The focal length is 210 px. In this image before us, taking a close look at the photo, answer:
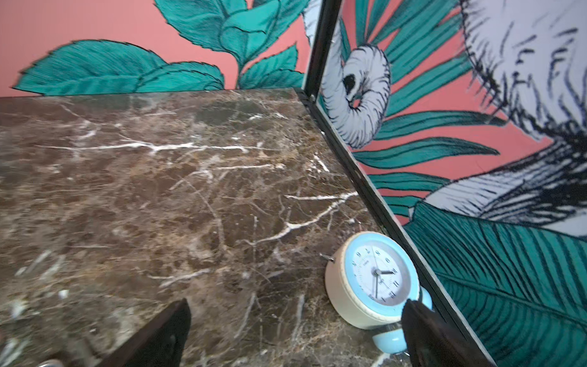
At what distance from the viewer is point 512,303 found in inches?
9.18

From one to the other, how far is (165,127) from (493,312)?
0.518 meters

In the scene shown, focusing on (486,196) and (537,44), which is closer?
(537,44)

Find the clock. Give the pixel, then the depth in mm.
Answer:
[374,276], 204 mm

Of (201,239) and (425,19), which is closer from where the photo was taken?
(201,239)

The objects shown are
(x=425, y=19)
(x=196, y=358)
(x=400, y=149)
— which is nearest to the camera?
(x=196, y=358)

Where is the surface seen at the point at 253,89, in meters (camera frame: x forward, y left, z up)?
(0.467, 0.087, 0.188)

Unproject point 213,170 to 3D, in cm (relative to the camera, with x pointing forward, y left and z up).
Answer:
(31.8, 11.8, 1.7)

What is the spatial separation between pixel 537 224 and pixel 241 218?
0.316m

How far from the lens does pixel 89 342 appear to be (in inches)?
7.14

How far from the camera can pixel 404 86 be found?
32.2 centimetres

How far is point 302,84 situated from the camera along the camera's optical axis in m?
0.547

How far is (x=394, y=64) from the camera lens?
335 millimetres

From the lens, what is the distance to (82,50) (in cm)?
36.4

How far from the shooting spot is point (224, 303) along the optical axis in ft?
0.709

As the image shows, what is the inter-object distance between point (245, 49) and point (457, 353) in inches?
20.31

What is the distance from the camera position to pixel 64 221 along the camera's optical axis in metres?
0.239

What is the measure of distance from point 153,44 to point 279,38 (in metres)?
0.237
